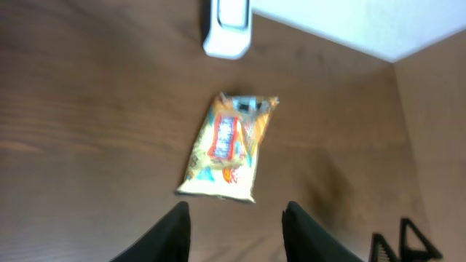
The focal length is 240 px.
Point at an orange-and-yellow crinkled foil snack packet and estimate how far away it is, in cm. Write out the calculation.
Location: (220, 172)
Endpoints: (215, 196), (240, 96)
Size in pixels = √((240 − 215)² + (196 − 96)²) = 103 px
Actual size ≈ 19.2 cm
Depth = focal length × actual size / size in pixels = 240 × 19.2 / 103 = 44.7 cm
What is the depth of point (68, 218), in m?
0.32
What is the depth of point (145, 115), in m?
0.41
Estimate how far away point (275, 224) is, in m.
0.50
